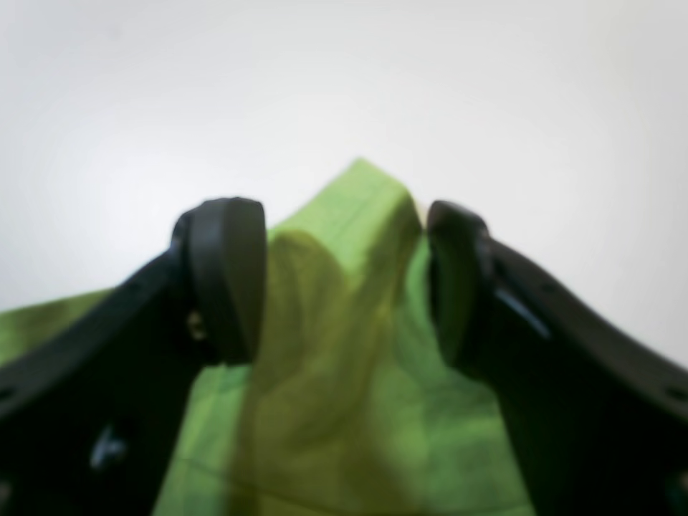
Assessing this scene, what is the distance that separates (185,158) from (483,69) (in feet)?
0.349

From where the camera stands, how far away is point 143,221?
5.24 inches

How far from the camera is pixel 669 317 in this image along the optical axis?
10.9 cm

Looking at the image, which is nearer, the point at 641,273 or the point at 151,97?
the point at 641,273

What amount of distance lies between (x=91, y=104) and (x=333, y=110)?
0.092 metres

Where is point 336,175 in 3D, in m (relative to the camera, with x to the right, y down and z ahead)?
(-0.002, -0.027, 0.129)

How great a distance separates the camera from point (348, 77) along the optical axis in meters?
0.137

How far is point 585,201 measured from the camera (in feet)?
0.391

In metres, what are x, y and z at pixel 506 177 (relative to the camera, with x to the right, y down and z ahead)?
(0.051, -0.025, 0.123)

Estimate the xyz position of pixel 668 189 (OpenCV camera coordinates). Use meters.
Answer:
(0.098, -0.021, 0.117)

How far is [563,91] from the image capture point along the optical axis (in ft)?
0.420

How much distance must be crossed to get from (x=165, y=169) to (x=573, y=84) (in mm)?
140

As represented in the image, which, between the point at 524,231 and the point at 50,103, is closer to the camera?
the point at 524,231

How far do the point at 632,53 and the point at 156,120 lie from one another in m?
0.165

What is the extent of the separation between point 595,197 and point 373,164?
0.069 meters

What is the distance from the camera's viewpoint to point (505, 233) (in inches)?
4.70

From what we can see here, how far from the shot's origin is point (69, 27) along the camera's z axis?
6.13 inches

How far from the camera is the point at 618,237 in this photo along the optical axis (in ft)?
0.380

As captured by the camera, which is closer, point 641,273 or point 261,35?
point 641,273

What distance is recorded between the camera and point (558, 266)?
116 mm
